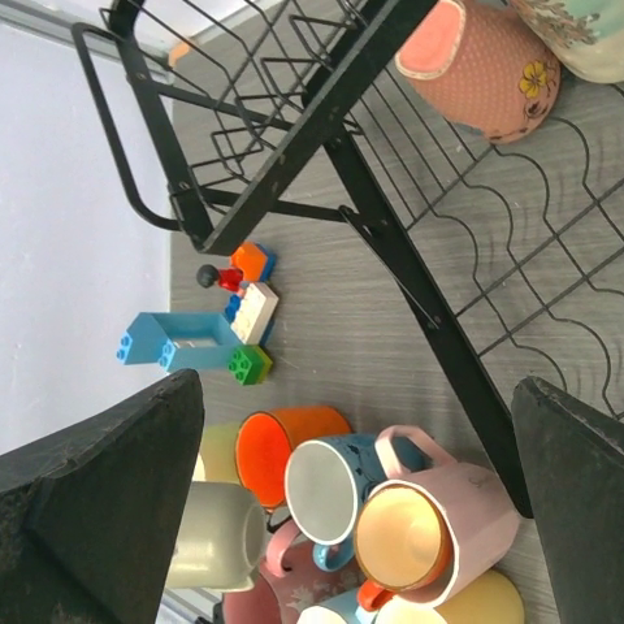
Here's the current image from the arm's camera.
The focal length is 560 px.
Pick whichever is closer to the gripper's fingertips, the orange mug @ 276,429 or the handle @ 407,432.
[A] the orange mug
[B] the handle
B
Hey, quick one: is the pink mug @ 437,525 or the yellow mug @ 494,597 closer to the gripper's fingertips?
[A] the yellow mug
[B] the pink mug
B
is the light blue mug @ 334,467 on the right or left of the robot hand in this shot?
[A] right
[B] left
B
